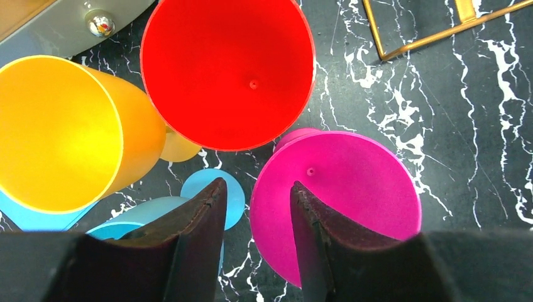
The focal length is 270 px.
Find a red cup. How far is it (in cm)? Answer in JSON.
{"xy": [228, 50], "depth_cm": 18.9}
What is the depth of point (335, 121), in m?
0.287
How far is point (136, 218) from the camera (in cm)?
15.0
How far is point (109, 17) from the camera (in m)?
0.237
